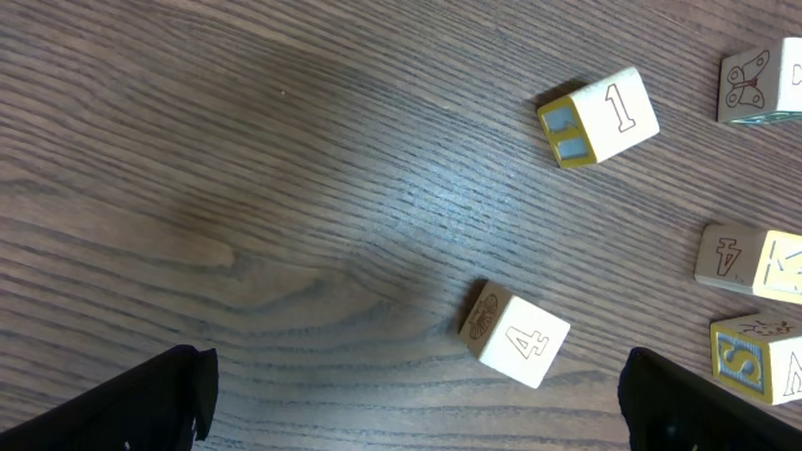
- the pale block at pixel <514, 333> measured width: 3.8 centimeters.
